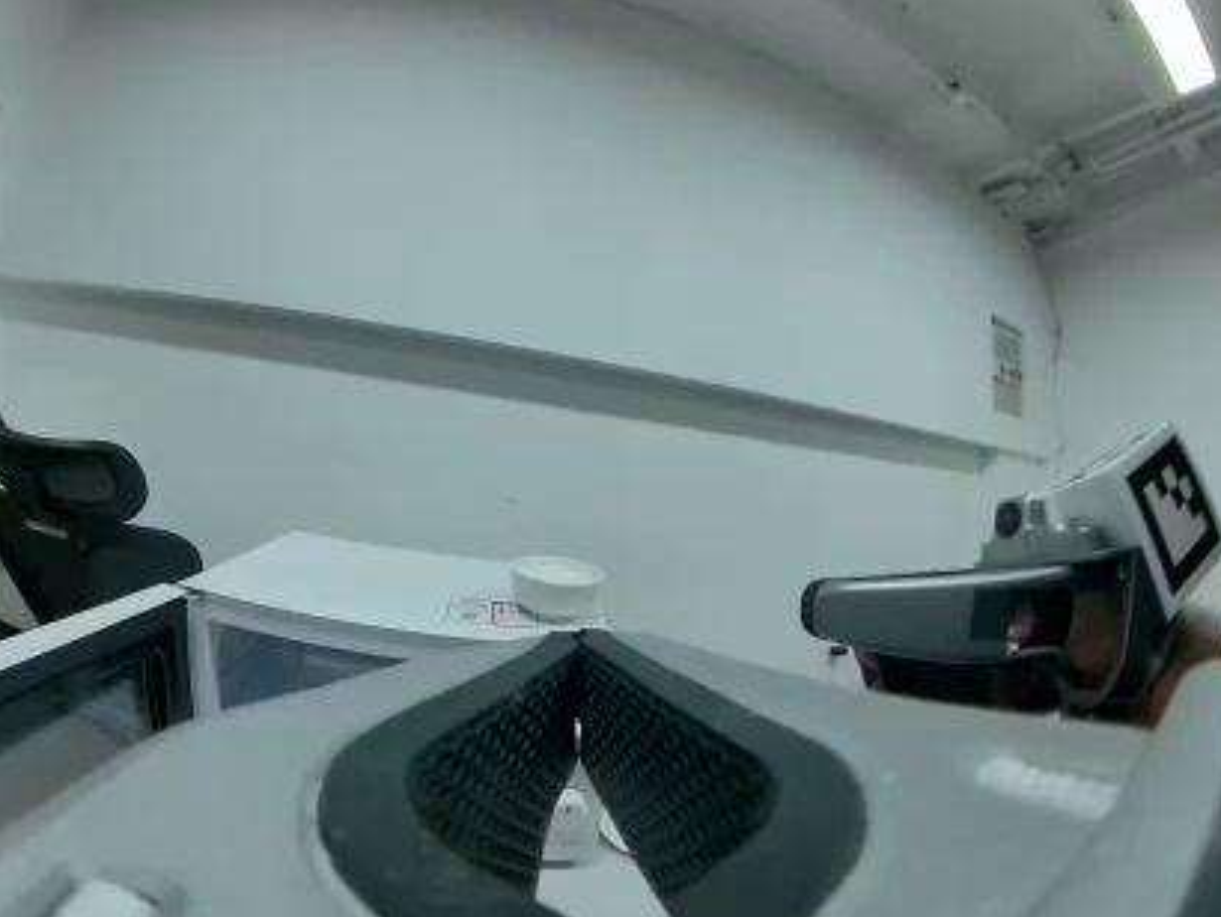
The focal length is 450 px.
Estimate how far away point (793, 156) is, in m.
1.762
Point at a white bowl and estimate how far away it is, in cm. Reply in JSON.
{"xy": [549, 588], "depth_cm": 42.9}
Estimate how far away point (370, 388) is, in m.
1.441
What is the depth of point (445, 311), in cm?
139.5
